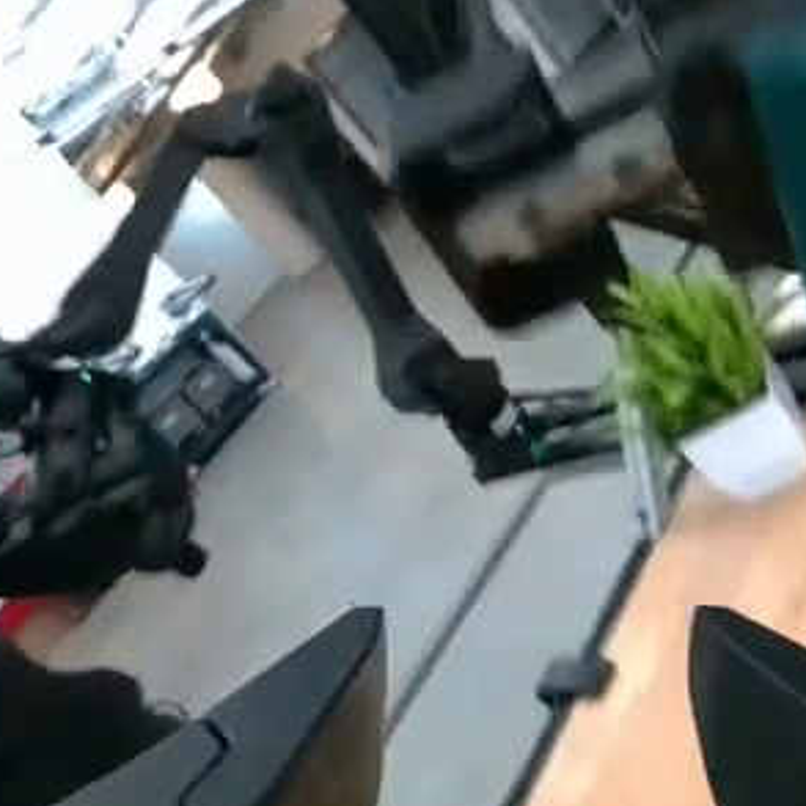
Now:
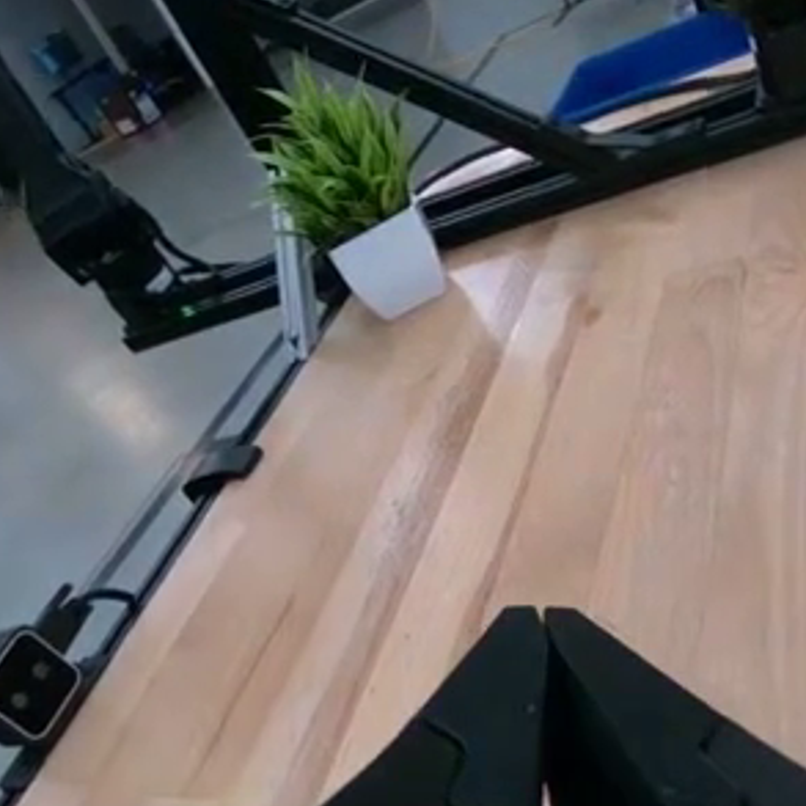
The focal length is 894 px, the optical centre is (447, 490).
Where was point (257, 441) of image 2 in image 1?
[607, 652]
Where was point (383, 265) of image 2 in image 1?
[738, 455]
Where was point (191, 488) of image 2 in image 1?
[543, 695]
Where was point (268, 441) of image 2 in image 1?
[620, 651]
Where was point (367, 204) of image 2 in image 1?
[719, 400]
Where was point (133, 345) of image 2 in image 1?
[481, 478]
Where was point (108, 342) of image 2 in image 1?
hidden
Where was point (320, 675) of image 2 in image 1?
out of view
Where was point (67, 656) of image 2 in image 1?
out of view
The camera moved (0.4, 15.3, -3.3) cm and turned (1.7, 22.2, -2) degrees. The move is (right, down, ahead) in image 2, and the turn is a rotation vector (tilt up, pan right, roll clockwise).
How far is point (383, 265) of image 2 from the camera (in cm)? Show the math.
Match in image 1: (738, 455)
Lens distortion: small
With the camera's turn undone = (738, 455) rotated by (-1.7, -22.2, 2) degrees = (382, 487)
Disparity in y = 487 - 265 = 222 px
Pixels from centre = 487 - 490 = -3 px
Depth = (focal length · move down - pixels from centre · move ahead) / disparity = (894 · 15.3 - (-3) · (-3.3)) / 222 = (13678.2 - 9.9) / 222 = 13668.3 / 222 = 61.6 cm
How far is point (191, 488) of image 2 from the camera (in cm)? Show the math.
Match in image 1: (543, 695)
Lens distortion: small
With the camera's turn undone = (543, 695) rotated by (-1.7, -22.2, 2) degrees = (181, 729)
Disparity in y = 729 - 488 = 241 px
Pixels from centre = 729 - 490 = 239 px
Depth = (focal length · move down - pixels from centre · move ahead) / disparity = (894 · 15.3 - 239 · (-3.3)) / 241 = (13678.2 - (-788.7)) / 241 = 14466.9 / 241 = 60.0 cm
